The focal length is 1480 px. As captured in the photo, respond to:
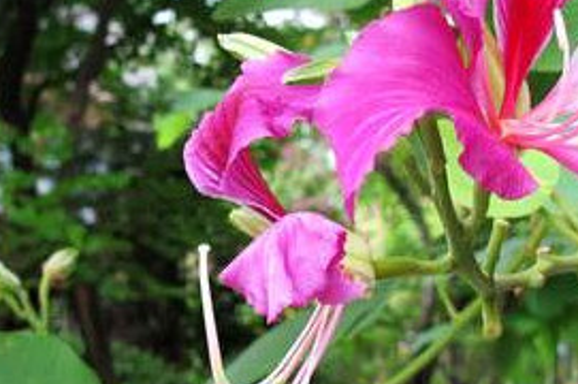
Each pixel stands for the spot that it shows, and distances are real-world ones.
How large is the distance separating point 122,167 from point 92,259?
1.22m

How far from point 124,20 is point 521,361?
7.86m

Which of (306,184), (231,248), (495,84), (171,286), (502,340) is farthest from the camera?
(306,184)

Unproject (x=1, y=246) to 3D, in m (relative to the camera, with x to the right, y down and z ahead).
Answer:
(-1.84, 0.35, 9.44)

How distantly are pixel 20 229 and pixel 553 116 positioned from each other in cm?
888

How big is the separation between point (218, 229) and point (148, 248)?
536 cm

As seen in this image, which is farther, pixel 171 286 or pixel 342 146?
pixel 171 286

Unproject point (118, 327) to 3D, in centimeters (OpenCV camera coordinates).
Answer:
(-167, 132, 1441)

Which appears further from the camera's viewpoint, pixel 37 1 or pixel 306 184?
pixel 306 184

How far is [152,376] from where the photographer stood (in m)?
12.2

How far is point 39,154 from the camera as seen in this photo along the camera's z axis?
9.25m

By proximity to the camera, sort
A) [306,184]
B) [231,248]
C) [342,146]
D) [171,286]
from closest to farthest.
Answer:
1. [342,146]
2. [231,248]
3. [171,286]
4. [306,184]

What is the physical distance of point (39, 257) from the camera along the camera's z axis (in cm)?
888

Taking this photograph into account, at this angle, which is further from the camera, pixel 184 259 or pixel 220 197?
pixel 184 259

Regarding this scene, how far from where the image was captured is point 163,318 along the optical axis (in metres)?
14.2

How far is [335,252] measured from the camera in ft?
1.88

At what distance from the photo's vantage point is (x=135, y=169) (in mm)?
10786

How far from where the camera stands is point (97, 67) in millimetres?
10693

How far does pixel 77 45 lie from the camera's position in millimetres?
11136

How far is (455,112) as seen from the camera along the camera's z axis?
551mm

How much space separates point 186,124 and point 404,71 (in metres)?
2.23

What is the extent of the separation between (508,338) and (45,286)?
1.01 meters

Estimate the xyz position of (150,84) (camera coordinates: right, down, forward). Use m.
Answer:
(-1.20, -0.93, 12.78)
